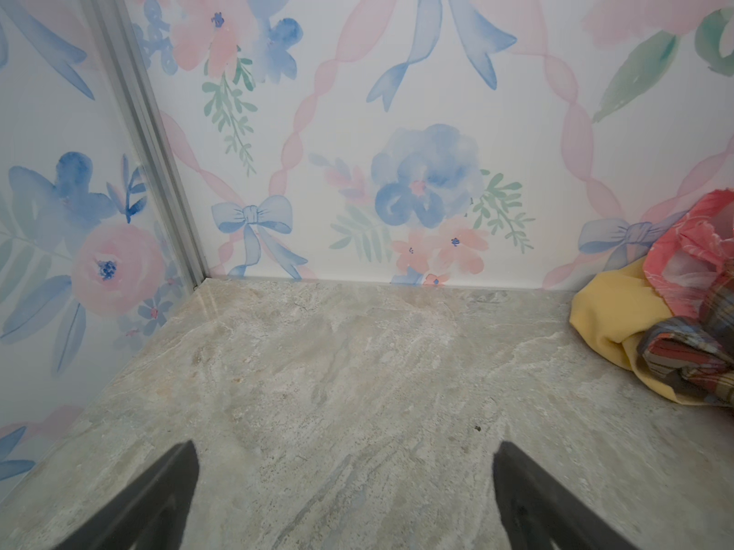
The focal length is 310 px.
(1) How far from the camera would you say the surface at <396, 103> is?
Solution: 409 millimeters
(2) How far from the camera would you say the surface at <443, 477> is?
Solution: 263 millimeters
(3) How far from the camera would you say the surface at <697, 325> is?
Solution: 311 millimeters
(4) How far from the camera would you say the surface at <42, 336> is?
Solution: 315 millimeters
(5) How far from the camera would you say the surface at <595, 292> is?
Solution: 412 millimeters
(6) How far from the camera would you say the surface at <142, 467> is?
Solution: 265 millimeters
